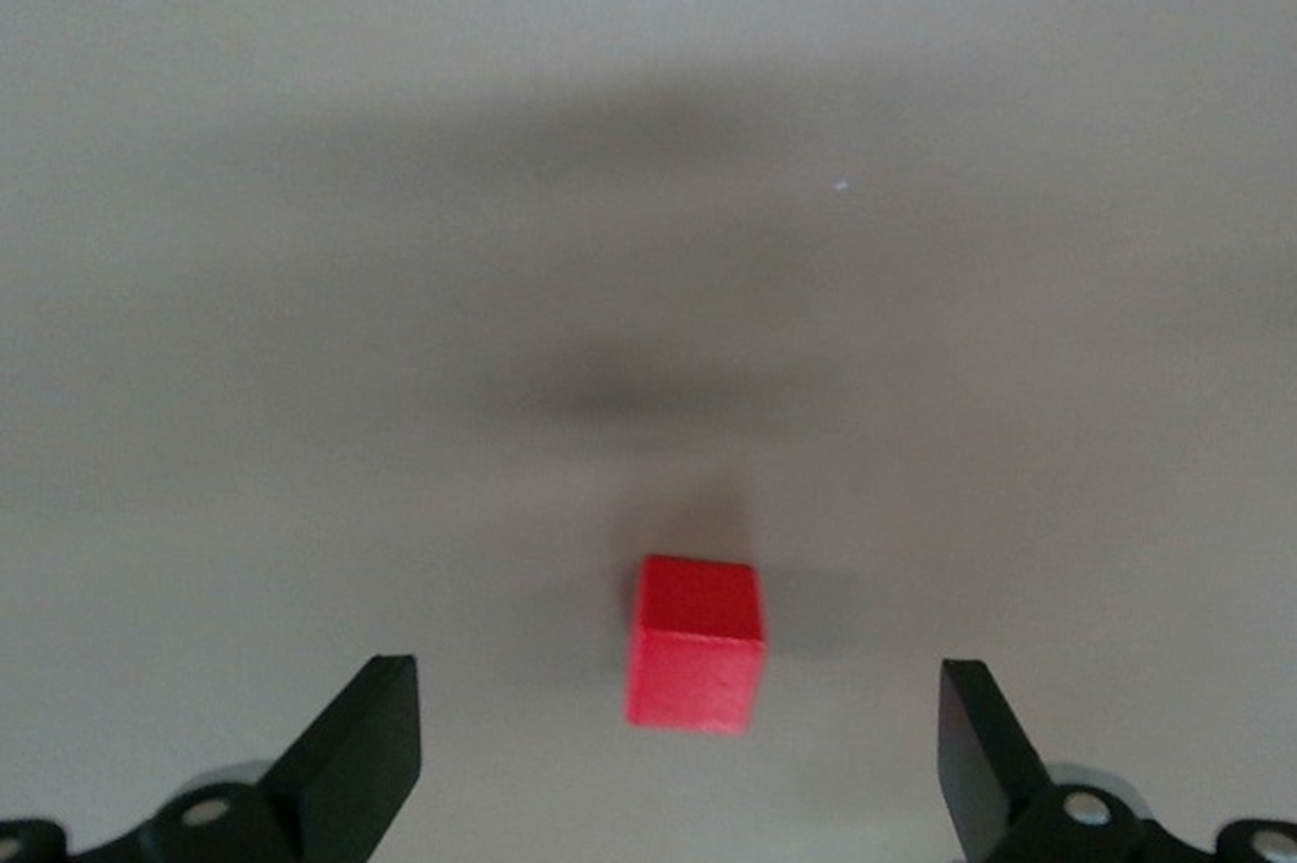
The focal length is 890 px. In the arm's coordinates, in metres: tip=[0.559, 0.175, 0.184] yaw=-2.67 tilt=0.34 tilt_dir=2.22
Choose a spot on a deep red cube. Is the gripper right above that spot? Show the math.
Deep red cube: pixel (697, 642)
Going straight down, the gripper lands at: (679, 313)
Gap right in the image ≈ 0.003 m
Gap up in the image ≈ -0.111 m
Image right, in the arm's axes = (cos(yaw), sin(yaw)) = (cos(-2.67), sin(-2.67)) = (-0.891, -0.454)
Image up, in the arm's axes = (-sin(yaw), cos(yaw)) = (0.454, -0.891)
Move = gap right × image right + gap up × image up = 0.003 × (-0.891, -0.454) + (-0.111) × (0.454, -0.891) = (-0.053, 0.098) m
Goal = tip + move = (0.559, 0.175) + (-0.053, 0.098) = (0.506, 0.273) m
Distance to move = √((-0.053)² + 0.098²) = 0.111 m
Lined up (within 0.02 m)? 0.111 ≥ 0.02, so no
